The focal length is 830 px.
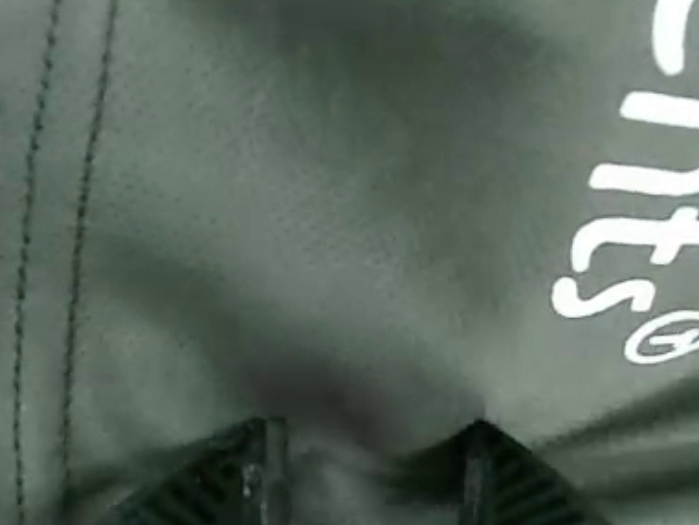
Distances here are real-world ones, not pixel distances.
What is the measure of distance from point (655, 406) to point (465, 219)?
45 millimetres

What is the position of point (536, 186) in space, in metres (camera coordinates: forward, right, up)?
(0.112, 0.025, 0.010)

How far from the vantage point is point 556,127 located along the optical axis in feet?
0.359

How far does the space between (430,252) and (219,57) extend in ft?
0.122

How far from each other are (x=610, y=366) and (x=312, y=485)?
48 mm

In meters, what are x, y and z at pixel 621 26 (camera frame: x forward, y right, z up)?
(0.106, 0.033, 0.029)

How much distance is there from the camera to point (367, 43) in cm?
10.4

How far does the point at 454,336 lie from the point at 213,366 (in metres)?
0.034

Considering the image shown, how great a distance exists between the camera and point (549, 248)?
11.5cm

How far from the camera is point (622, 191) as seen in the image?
113mm

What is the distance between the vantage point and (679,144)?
112 mm

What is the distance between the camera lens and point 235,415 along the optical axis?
12.1 cm

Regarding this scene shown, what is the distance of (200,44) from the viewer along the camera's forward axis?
3.97 inches

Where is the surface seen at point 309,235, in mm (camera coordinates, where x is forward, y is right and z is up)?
(109, -5, 3)

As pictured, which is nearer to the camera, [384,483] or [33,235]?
[33,235]

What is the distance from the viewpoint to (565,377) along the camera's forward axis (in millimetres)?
123

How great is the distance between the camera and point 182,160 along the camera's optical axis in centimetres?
10.4

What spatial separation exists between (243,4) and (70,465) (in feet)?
0.224

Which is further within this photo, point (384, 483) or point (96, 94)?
point (384, 483)

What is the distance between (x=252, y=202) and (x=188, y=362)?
0.026 metres
